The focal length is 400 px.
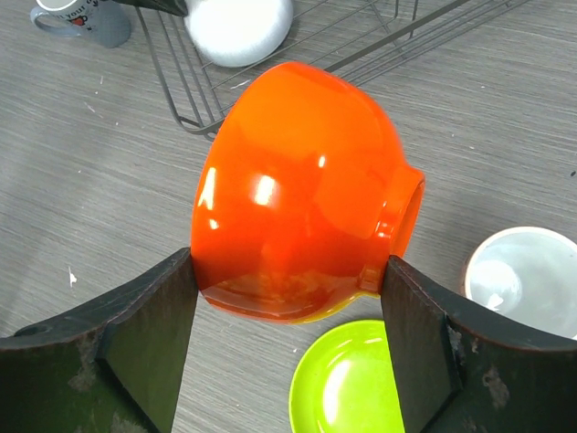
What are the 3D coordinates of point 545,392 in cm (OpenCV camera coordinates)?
(3.5, 2.4, 5.2)

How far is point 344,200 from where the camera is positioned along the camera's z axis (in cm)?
12.3

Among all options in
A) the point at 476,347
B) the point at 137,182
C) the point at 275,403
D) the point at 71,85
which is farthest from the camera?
the point at 71,85

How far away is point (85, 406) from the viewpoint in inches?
2.73

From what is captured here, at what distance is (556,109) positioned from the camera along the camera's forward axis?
14.43 inches

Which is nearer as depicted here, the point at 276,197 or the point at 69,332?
the point at 69,332

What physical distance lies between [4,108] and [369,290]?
1.914ft

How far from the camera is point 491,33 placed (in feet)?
1.293

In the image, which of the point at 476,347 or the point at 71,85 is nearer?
the point at 476,347

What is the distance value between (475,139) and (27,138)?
530 mm

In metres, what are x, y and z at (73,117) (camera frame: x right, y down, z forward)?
(-0.268, -0.124, 0.495)

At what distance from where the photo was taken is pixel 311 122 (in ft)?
0.406

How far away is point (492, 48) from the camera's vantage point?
39.1 cm

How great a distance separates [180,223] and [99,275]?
111mm

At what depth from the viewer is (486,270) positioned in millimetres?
351

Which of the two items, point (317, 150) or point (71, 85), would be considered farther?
point (71, 85)

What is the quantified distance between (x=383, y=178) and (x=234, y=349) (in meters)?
0.314

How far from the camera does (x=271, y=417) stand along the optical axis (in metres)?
0.374

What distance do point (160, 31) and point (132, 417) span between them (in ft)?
1.640

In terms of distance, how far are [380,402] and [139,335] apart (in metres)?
0.316

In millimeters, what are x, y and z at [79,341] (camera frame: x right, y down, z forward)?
(-36, 21, 68)

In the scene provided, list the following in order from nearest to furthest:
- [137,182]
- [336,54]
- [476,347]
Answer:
[476,347] → [336,54] → [137,182]

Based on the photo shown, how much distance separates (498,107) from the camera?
0.379 meters
